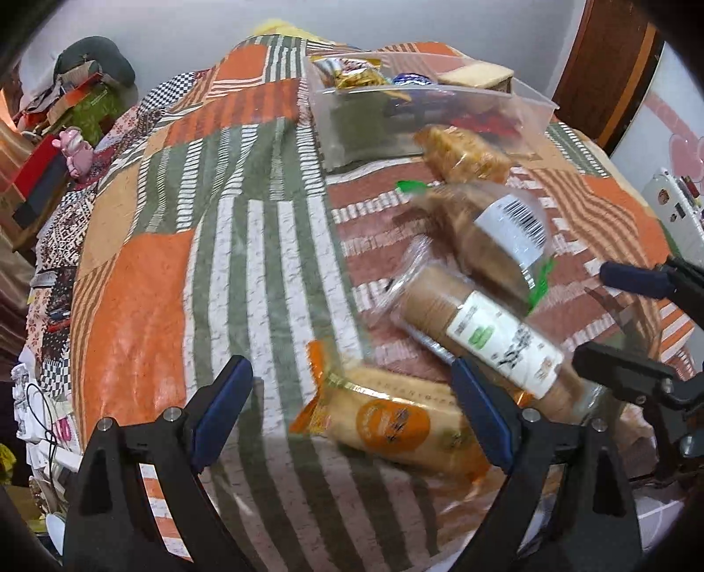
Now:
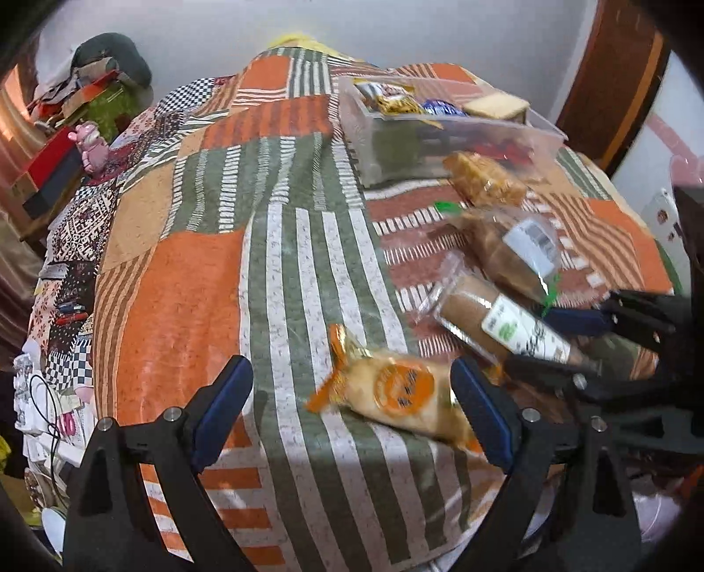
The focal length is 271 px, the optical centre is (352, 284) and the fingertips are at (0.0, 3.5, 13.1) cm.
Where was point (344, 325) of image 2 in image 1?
[290, 331]
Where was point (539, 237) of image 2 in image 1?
[521, 217]
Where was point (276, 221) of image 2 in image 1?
[226, 216]
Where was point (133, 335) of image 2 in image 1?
[96, 343]
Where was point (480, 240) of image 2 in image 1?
[451, 223]
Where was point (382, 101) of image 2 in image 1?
[339, 76]
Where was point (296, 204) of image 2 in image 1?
[250, 196]
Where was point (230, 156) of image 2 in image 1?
[191, 151]
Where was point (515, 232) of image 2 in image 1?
[490, 212]
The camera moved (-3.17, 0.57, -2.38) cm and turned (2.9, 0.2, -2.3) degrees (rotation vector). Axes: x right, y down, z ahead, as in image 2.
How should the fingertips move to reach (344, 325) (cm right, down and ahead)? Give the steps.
Same point in image 1: (290, 331)
Lens distortion: small
With the camera's turn undone = (290, 331) rotated by (-2.9, -0.2, 2.3) degrees = (286, 343)
Parallax in x = 286 - 344 = -58 px
Pixels from centre = 286 - 352 = -66 px
Depth = (focal length * move right - pixels from centre * move ahead) / parallax = (271 * (-3.17) - (-66) * (-2.38)) / (-58) = (-859.07 - 157.08) / (-58) = -1016.15 / (-58) = 17.5 cm
Right of the camera = (x - centre x) * depth / focal length = (344 - 352) * 17.5 / 271 = -0.5 cm
Down from the camera = (y - centre y) * depth / focal length = (325 - 284) * 17.5 / 271 = 2.6 cm
From the fingertips = (right, down, depth) - fingertips = (-0.5, 2.6, 17.5) - (0.0, 3.5, 13.1) = (-0.5, -0.9, 4.4) cm
Between the fingers? no
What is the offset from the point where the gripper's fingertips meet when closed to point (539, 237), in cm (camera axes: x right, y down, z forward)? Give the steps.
Same point in image 1: (521, 217)
Lens distortion: too large to triangulate
Depth by eye ~ 14.1 cm
Right of the camera ~ 11.9 cm
Down from the camera ~ -3.0 cm
From the fingertips = (right, down, depth) - fingertips = (11.9, -3.0, 14.1) - (0.0, 3.5, 13.1) = (11.9, -6.5, 1.0) cm
Between the fingers? no
